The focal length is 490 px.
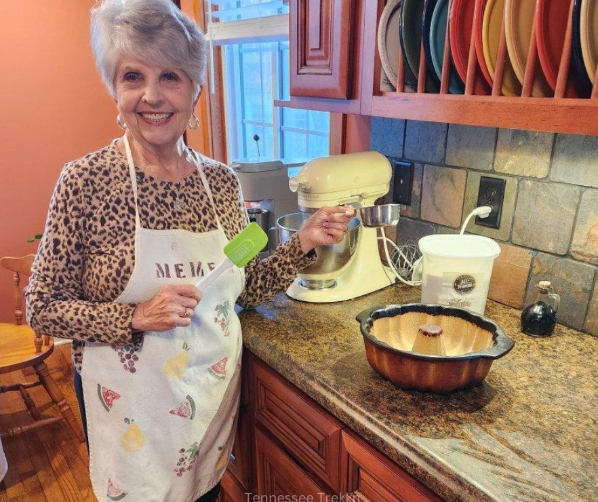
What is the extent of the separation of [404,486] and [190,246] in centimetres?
63

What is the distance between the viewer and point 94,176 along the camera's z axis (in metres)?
1.02

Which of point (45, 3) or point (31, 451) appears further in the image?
point (45, 3)

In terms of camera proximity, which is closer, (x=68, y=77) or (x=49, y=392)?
(x=49, y=392)

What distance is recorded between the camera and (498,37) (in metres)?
0.93

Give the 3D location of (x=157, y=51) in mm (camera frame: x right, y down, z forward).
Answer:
(-286, -404, 993)

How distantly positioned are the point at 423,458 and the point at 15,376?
2581 millimetres

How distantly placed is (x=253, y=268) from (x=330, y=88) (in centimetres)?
50

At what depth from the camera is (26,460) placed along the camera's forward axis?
2.06 metres

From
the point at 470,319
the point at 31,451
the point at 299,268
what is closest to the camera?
the point at 470,319

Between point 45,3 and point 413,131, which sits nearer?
point 413,131

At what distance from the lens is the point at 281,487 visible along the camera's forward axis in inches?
46.8

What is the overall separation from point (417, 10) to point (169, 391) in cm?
99

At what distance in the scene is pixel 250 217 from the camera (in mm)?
1633

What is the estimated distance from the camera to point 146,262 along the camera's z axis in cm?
102

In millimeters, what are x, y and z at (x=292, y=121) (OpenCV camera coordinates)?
(-29, -589, 2233)

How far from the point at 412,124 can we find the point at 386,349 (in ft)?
2.69

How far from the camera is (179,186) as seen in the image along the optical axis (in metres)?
1.09

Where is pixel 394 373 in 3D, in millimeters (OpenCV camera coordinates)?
(175, 225, 896)

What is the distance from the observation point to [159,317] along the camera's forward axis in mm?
966

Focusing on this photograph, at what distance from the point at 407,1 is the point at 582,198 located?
1.93 feet

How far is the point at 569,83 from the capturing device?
2.78 feet

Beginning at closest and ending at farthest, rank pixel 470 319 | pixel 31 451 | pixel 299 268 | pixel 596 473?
pixel 596 473
pixel 470 319
pixel 299 268
pixel 31 451
